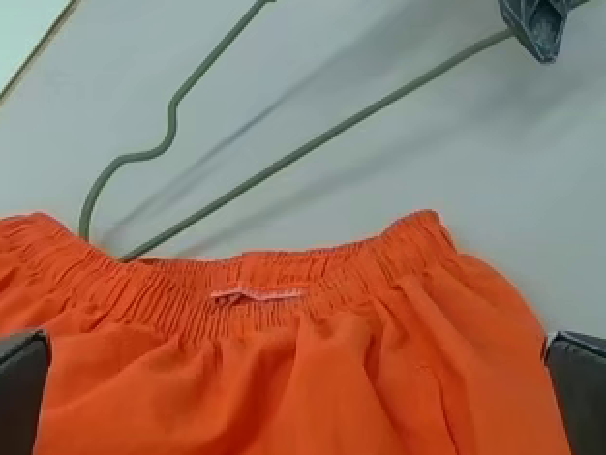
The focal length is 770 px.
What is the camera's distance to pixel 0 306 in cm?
34.4

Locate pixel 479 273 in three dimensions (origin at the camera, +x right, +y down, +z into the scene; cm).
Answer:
(6.8, 1.9, 30.9)

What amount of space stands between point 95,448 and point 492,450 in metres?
0.141

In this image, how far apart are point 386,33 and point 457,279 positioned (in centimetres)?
20.0

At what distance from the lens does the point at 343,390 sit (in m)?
0.276

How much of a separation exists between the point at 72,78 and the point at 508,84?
284 millimetres

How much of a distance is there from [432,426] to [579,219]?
0.408 feet

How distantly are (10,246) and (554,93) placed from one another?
0.275m

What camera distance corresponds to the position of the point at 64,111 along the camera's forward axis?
49.4cm

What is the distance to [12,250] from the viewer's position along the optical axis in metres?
0.370

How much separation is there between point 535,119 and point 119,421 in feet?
0.787

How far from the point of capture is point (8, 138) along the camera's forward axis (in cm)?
48.8

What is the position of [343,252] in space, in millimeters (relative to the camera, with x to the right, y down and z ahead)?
(17, 11, 337)

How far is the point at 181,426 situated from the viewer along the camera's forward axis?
0.282m

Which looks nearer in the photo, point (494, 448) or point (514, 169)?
point (494, 448)

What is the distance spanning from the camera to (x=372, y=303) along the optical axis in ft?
1.014

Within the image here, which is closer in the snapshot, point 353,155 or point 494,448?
point 494,448

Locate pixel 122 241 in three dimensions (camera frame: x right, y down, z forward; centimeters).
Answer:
(-9.4, 0.7, 39.3)

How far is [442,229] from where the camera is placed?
330 mm

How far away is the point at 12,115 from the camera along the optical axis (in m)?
0.506

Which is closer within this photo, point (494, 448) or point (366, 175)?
point (494, 448)
